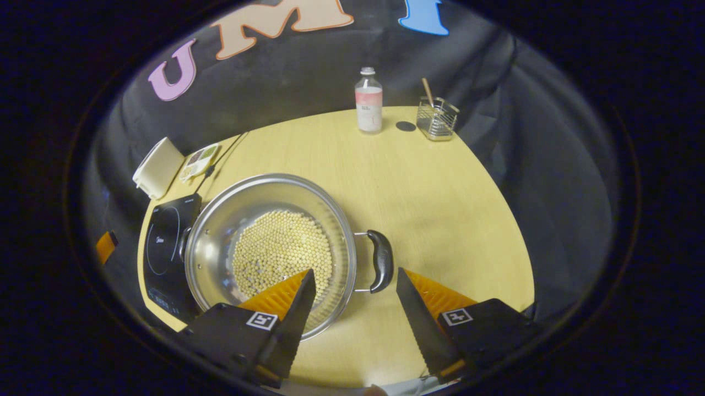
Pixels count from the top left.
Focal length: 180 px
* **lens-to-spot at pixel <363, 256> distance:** 0.250 m
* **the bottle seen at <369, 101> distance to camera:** 0.330 m
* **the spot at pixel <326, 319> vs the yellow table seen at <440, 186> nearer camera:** the spot at pixel <326, 319>
